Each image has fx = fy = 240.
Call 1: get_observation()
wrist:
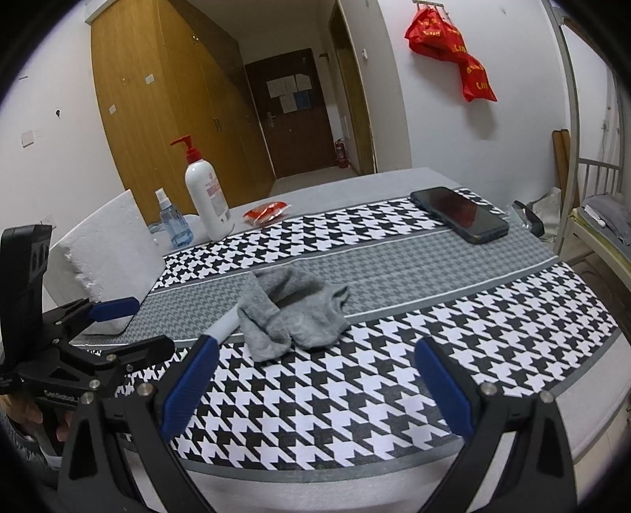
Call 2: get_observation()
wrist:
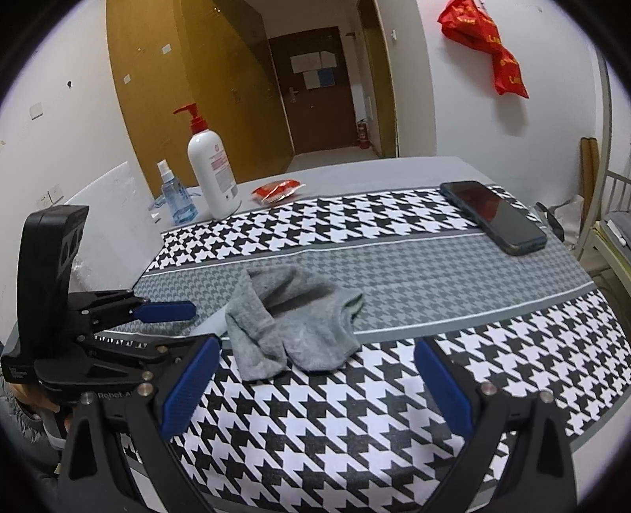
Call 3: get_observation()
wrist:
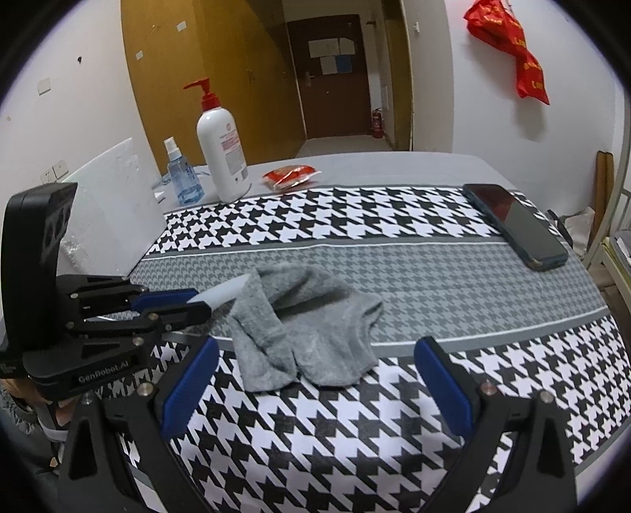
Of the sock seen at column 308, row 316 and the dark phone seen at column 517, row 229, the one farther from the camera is the dark phone.
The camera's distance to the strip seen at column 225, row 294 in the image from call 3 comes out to 18cm.
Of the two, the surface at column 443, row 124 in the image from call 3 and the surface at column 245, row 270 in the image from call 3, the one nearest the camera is the surface at column 245, row 270 in the image from call 3.
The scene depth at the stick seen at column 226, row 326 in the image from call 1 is 22cm.
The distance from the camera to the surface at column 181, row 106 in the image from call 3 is 104cm.
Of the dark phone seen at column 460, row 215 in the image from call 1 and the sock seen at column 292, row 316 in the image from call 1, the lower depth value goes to the sock.
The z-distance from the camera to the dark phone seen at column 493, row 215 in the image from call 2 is 23cm.
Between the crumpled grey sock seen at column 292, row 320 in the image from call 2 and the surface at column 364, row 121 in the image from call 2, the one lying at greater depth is the surface at column 364, row 121 in the image from call 2.
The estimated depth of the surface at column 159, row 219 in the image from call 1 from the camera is 143cm.
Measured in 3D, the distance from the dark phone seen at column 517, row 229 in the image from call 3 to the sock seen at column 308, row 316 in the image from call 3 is 24cm.
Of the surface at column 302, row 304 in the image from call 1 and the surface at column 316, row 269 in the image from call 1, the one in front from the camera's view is the surface at column 302, row 304 in the image from call 1.
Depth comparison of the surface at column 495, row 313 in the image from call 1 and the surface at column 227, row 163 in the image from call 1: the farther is the surface at column 227, row 163 in the image from call 1.
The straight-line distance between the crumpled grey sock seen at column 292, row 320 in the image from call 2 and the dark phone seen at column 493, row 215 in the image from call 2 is 25cm.
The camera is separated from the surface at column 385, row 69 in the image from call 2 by 181cm.
